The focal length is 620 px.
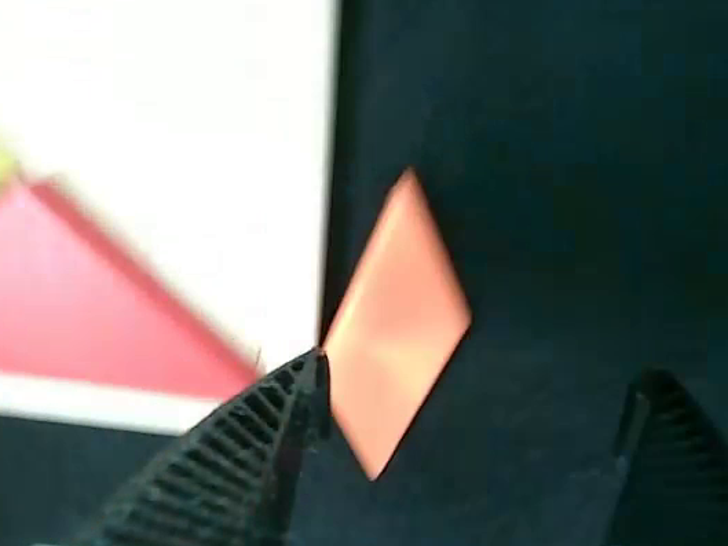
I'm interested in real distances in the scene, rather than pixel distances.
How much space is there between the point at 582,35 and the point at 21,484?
0.174 meters

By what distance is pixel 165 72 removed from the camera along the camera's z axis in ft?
0.391

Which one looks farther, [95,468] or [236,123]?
[95,468]

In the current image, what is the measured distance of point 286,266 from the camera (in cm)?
13.5

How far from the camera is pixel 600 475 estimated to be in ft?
0.518

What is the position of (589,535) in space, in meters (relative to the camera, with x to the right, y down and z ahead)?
(0.061, 0.071, 0.168)

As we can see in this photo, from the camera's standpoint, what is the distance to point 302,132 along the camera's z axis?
122 millimetres

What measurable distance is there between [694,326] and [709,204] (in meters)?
0.029

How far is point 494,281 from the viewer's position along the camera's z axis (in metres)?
0.135

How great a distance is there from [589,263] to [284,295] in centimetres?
6.6

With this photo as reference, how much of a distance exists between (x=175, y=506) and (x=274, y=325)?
58mm

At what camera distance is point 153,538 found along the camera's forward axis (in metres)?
0.082

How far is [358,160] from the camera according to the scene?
0.410 ft

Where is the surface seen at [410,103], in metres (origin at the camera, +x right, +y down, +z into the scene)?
(0.009, -0.032, 0.120)

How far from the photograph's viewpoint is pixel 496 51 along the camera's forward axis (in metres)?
0.115

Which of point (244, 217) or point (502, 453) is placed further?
point (502, 453)

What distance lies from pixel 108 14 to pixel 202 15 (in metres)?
0.017

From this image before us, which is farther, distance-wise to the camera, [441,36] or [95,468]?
[95,468]

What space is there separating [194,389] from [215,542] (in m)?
0.068

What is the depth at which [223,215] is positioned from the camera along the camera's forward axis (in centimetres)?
13.1

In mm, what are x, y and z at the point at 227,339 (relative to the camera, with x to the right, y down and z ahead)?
(-31, 15, 144)
